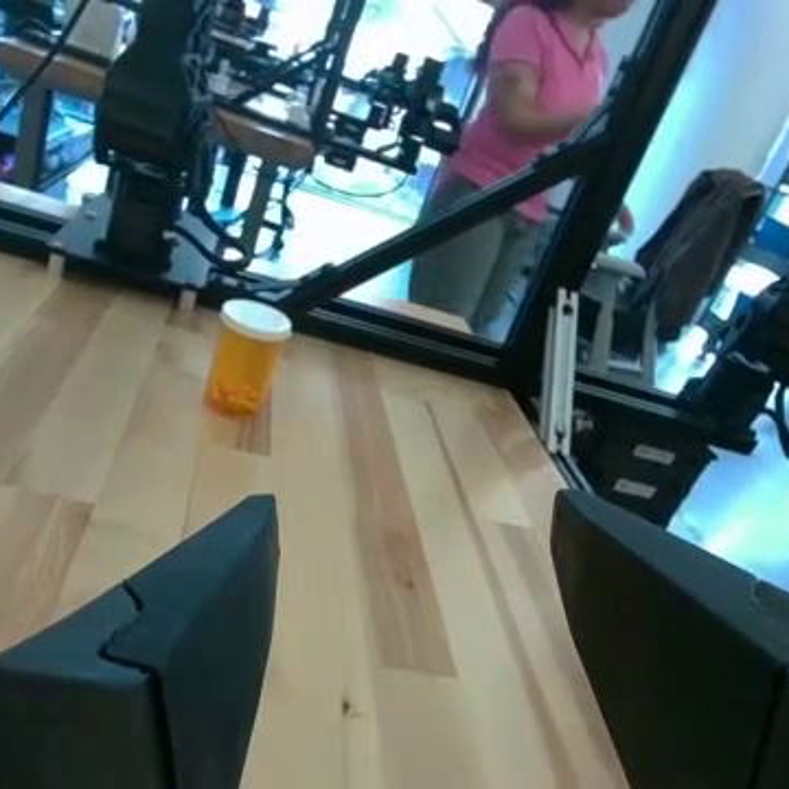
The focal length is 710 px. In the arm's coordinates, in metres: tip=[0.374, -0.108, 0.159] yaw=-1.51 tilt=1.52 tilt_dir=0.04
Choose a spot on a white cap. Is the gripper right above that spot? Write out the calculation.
White cap: pixel (250, 318)
Where the gripper would land: below the picture
Error right in the picture ≈ -0.048 m
Error up in the picture ≈ 0.338 m
Picture right, in the arm's axes = (cos(yaw), sin(yaw)) = (cos(-1.51), sin(-1.51)) = (0.061, -0.998)
Picture up, in the arm's axes = (-sin(yaw), cos(yaw)) = (0.998, 0.061)
Move = error right * picture right + error up * picture up = -0.048 * (0.061, -0.998) + 0.338 * (0.998, 0.061) = (0.334, 0.069) m
Target = tip + move = (0.374, -0.108) + (0.334, 0.069) = (0.708, -0.039) m
Length of the move = sqrt(0.334^2 + 0.069^2) = 0.341 m
Lined up (within 0.02 m)? 0.341 >= 0.02, so no
